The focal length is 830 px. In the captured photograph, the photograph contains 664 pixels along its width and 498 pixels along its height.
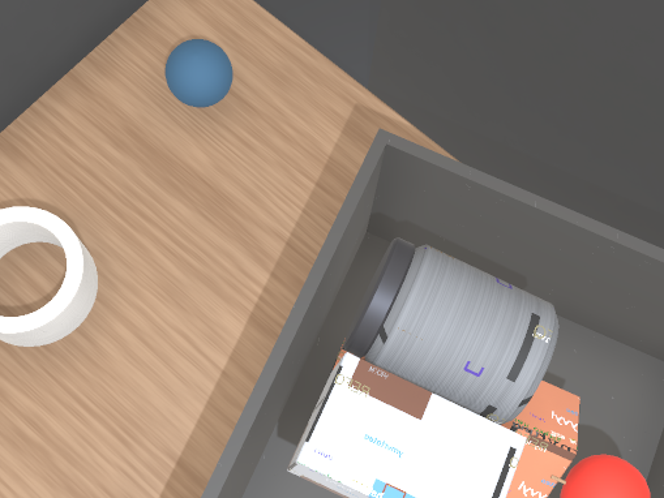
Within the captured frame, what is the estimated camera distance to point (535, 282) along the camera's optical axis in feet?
2.09

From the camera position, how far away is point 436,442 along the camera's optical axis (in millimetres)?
490

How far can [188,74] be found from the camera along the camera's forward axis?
2.243 ft

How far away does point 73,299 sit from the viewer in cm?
62.6

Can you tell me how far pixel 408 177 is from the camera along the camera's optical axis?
57.0cm

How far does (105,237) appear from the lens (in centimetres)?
69.0

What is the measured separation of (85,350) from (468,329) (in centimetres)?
32.9

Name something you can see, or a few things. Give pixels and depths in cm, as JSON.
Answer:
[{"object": "box", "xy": [408, 455], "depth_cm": 48.5}, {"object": "ball", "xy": [198, 73], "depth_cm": 68.3}]

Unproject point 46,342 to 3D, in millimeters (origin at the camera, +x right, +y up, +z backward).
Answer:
(-225, -74, -654)

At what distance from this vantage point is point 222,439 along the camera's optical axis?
64.0 centimetres

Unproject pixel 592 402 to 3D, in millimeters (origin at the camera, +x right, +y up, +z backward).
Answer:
(210, -123, -658)

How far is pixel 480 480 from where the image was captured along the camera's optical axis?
0.49 meters
